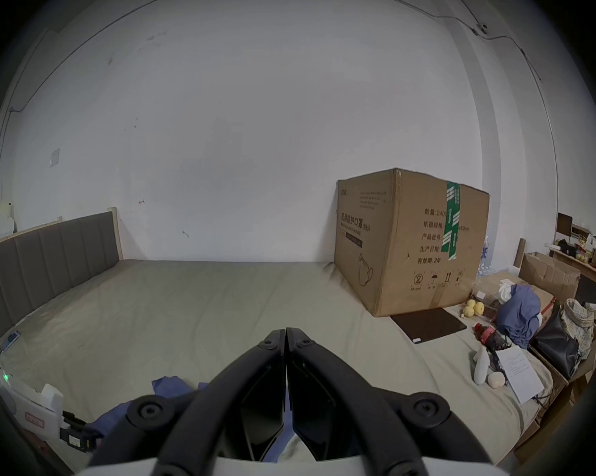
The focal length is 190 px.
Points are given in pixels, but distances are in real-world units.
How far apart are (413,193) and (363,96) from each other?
0.90 meters

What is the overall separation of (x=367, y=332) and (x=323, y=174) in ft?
2.84

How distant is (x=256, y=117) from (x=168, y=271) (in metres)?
1.00

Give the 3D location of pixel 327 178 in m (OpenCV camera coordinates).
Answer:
(0.172, -0.349, 1.091)

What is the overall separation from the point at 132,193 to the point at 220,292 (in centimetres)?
97.6

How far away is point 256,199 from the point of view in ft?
3.53

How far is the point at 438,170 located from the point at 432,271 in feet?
3.29

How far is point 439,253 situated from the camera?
571 millimetres

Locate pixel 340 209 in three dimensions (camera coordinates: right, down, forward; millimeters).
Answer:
(238, -160, 1062)

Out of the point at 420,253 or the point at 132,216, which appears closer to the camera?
the point at 420,253

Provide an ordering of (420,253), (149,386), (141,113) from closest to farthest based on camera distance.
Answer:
(149,386)
(420,253)
(141,113)

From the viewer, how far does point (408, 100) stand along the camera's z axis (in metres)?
1.01

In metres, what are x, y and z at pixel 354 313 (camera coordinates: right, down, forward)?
(0.197, 0.262, 0.626)

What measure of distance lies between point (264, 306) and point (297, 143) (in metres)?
0.88

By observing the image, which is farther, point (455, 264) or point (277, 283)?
point (277, 283)

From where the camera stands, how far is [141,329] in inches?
16.97

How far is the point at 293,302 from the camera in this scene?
696 mm

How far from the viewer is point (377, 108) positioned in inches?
39.95

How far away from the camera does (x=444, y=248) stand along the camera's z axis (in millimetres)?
568

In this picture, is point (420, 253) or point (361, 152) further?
point (361, 152)

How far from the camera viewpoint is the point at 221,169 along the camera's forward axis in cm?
101.7

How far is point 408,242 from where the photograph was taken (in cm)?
55.4

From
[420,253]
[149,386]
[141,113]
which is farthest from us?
[141,113]
